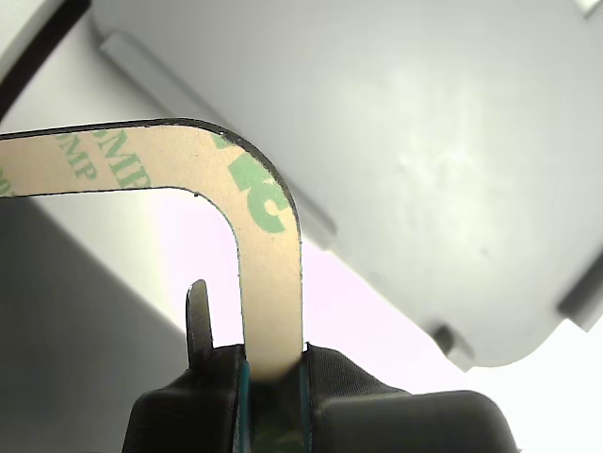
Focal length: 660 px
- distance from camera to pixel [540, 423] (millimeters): 296
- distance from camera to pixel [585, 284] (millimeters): 249
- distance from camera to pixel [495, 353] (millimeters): 259
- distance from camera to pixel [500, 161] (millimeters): 243
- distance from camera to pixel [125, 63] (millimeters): 220
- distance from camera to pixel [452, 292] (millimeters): 253
